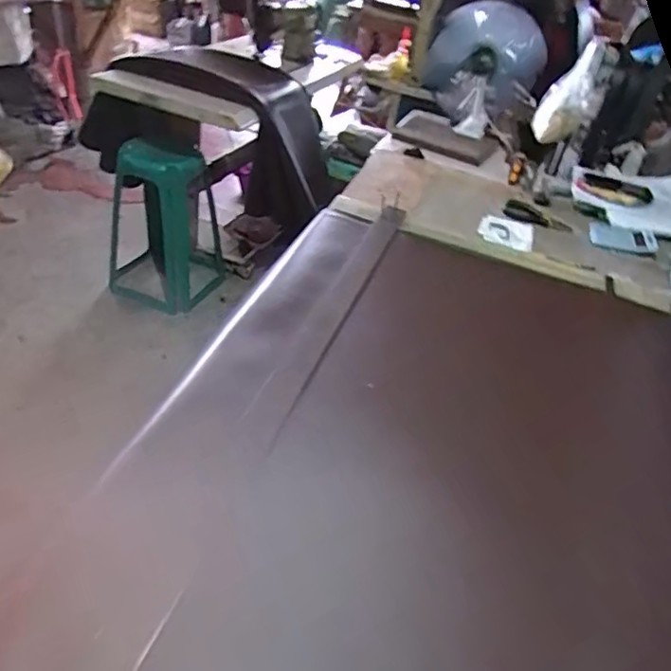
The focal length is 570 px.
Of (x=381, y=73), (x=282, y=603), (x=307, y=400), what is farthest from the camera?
(x=381, y=73)

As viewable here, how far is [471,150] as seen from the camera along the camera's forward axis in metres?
1.669

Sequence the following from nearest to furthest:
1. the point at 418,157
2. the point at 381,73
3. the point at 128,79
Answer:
1. the point at 418,157
2. the point at 128,79
3. the point at 381,73

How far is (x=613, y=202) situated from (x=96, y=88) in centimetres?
159.8

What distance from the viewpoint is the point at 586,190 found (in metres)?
1.407

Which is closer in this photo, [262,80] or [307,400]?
[307,400]

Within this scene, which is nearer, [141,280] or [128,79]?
[128,79]

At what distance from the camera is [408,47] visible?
2570 millimetres

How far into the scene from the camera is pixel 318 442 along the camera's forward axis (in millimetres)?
721

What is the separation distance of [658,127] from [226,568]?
169.0cm

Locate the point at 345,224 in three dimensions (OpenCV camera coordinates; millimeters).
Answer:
(20, -220, 1134)

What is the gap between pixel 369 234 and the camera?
1123mm

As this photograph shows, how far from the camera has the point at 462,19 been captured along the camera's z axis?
1.563 m

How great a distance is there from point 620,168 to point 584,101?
22.0cm

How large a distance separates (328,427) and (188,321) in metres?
1.456

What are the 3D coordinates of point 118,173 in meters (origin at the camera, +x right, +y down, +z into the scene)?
(-0.730, -0.544, 1.937)

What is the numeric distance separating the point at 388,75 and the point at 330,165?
1.857ft

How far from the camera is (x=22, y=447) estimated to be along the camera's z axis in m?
1.651

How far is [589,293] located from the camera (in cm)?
106.1

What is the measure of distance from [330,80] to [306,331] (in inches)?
74.65

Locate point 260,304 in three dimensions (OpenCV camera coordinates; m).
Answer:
(-0.116, -0.048, 0.888)

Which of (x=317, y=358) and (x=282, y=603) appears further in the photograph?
(x=317, y=358)

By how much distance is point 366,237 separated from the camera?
3.643ft
